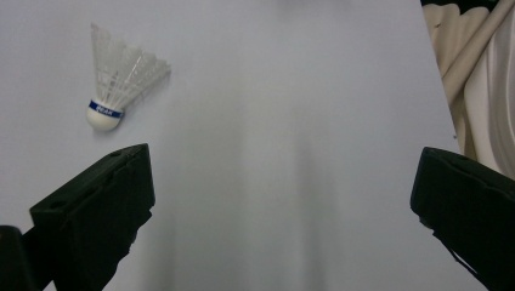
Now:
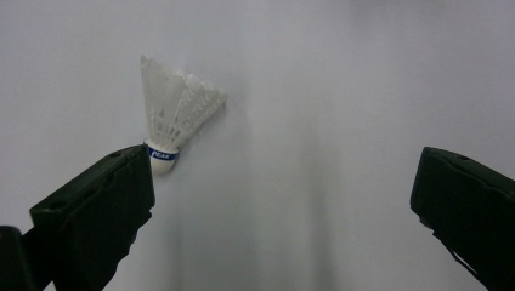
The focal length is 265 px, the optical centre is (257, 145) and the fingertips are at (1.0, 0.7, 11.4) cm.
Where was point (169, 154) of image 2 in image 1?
[113, 111]
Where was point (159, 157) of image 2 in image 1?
[103, 113]
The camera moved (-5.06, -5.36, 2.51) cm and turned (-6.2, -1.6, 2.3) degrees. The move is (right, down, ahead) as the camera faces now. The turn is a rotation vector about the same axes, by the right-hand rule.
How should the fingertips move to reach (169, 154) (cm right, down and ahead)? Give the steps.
Same point in image 1: (113, 111)
Lens distortion: small
With the camera's turn undone = (113, 111) rotated by (6.2, 1.6, -2.3) degrees = (118, 88)
Disparity in y = 88 − 154 = -66 px
Pixels from centre = 88 − 145 = -57 px
Depth = (focal length × move down − pixels from centre × move ahead) / disparity = (265 × (-5.36) − (-57) × 2.51) / (-66) = (-1420.4 − (-143.07)) / (-66) = -1277.33 / (-66) = 19.4 cm
Right of the camera = (x − centre x) × depth / focal length = (169 − 257) × 19.4 / 265 = -6.4 cm
Down from the camera = (y − centre y) × depth / focal length = (154 − 145) × 19.4 / 265 = 0.7 cm
From the fingertips = (right, down, depth) − fingertips = (-6.4, 0.7, 19.4) − (1.0, 0.7, 11.4) = (-7.4, 0.0, 8.0) cm
Between the fingers? no
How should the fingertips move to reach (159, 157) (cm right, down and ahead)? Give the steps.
Same point in image 1: (103, 113)
Lens distortion: small
With the camera's turn undone = (103, 113) rotated by (6.2, 1.6, -2.3) degrees = (108, 90)
Disparity in y = 90 − 157 = -67 px
Pixels from centre = 90 − 145 = -55 px
Depth = (focal length × move down − pixels from centre × move ahead) / disparity = (265 × (-5.36) − (-55) × 2.51) / (-67) = (-1420.4 − (-138.05)) / (-67) = -1282.35 / (-67) = 19.1 cm
Right of the camera = (x − centre x) × depth / focal length = (159 − 257) × 19.1 / 265 = -7.1 cm
Down from the camera = (y − centre y) × depth / focal length = (157 − 145) × 19.1 / 265 = 0.9 cm
From the fingertips = (right, down, depth) − fingertips = (-7.1, 0.9, 19.1) − (1.0, 0.7, 11.4) = (-8.1, 0.2, 7.7) cm
Between the fingers? no
